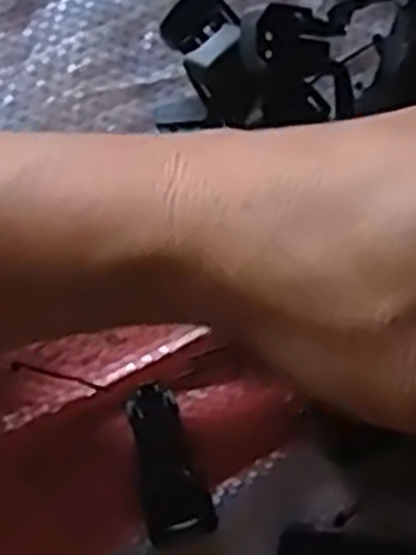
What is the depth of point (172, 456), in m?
0.281
